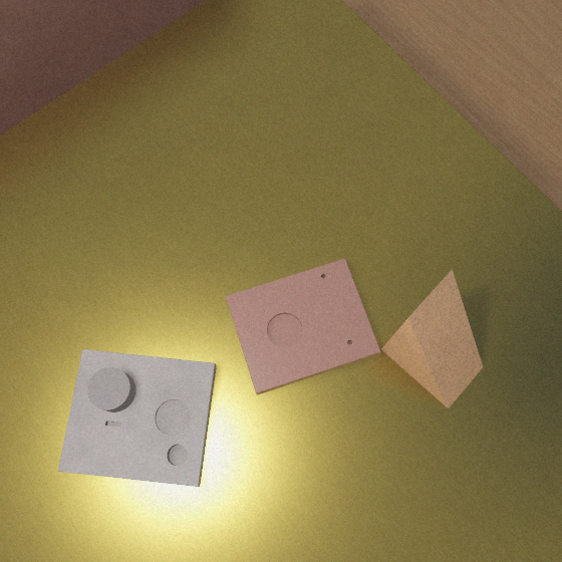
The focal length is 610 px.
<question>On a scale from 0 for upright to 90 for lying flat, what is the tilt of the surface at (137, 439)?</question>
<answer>About 90 degrees</answer>
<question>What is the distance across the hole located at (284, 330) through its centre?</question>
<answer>About 1.4 inches</answer>
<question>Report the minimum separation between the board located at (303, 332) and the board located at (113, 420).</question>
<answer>About 1.2 inches</answer>
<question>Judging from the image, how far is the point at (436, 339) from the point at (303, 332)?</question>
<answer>About 5.4 inches</answer>
